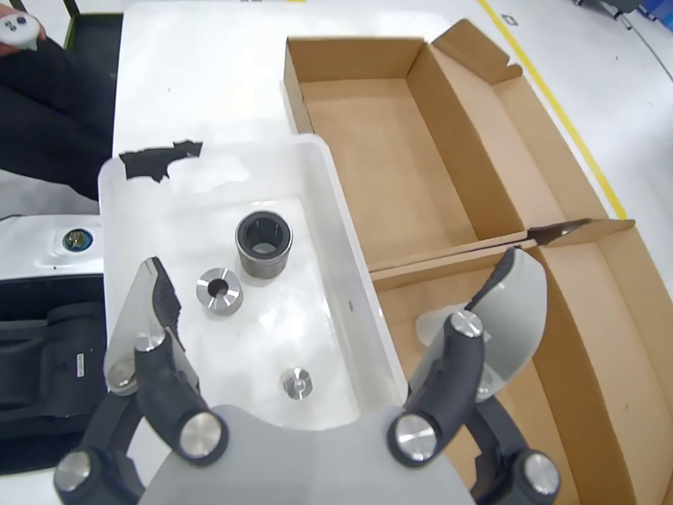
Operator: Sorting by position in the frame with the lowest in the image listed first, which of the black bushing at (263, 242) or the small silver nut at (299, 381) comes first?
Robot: the small silver nut
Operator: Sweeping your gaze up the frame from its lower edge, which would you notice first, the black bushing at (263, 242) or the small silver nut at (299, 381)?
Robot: the small silver nut
